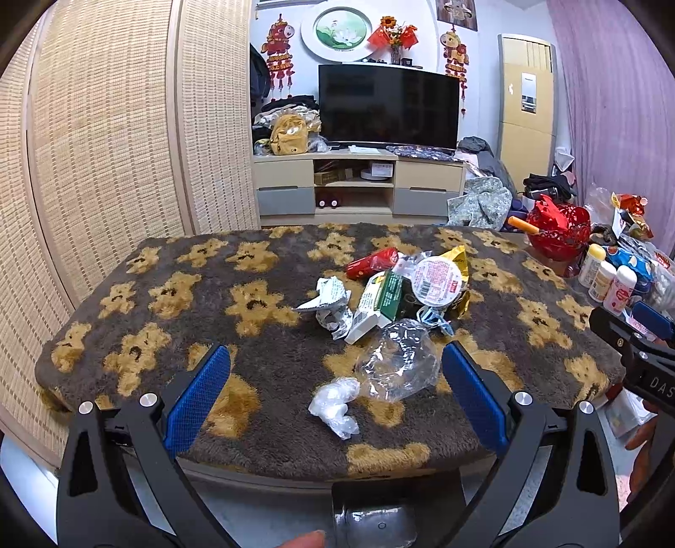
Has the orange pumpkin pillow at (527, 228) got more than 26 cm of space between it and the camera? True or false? Not in frame
Check whether the camera can see a round foil-lidded cup. True or false? True
Measured from the camera, is the spot at pixel (212, 277) farther than the spot at pixel (320, 151)? True or false? False
Can the camera see the little white plastic wad right now? True or false? True
